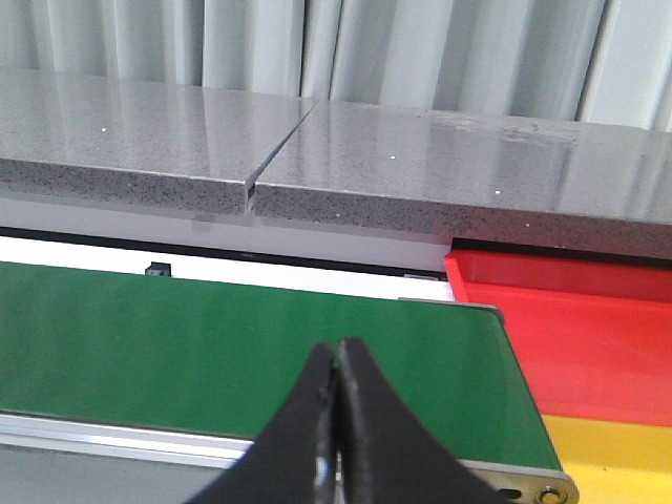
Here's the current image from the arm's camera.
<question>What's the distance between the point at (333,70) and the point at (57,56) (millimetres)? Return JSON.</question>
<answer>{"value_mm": 658}</answer>
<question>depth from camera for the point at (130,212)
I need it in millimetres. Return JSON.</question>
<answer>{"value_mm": 577}</answer>
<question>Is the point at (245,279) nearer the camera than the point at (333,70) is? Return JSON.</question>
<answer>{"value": true}</answer>
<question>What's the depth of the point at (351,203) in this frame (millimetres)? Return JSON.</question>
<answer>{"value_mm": 535}</answer>
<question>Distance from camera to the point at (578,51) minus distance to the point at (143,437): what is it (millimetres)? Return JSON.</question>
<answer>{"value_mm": 858}</answer>
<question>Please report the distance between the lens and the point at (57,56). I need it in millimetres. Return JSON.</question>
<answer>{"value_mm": 1239}</answer>
